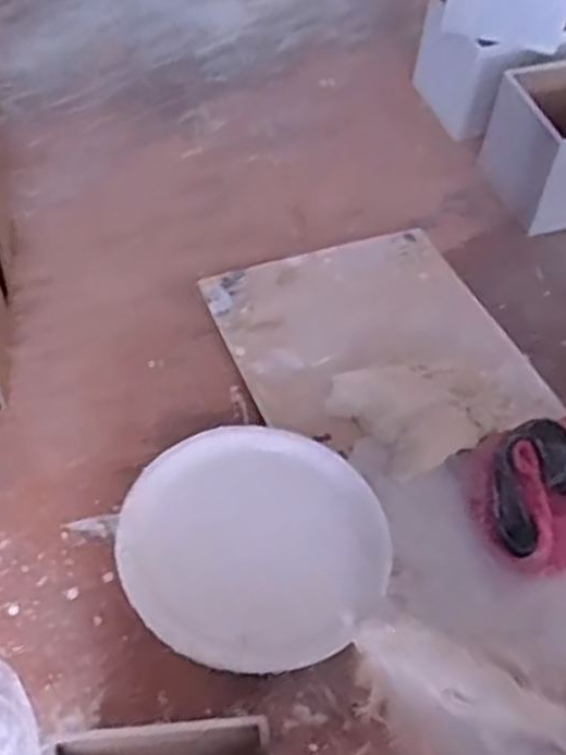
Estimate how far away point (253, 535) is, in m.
0.541
